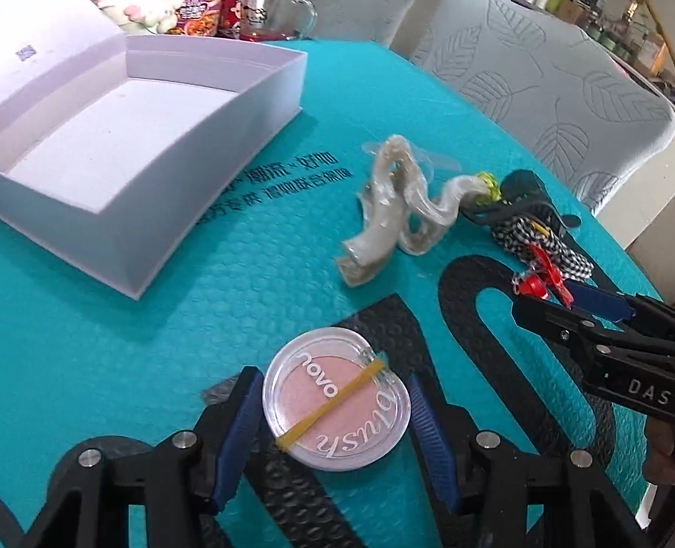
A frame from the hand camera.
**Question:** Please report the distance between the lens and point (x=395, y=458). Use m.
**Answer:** 0.126

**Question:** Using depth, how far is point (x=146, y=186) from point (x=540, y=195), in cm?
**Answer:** 23.3

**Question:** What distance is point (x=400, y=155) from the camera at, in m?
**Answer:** 0.184

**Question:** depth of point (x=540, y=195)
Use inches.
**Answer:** 7.6

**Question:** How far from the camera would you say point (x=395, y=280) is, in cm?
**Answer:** 18.1

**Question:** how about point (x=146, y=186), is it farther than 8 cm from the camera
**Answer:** yes

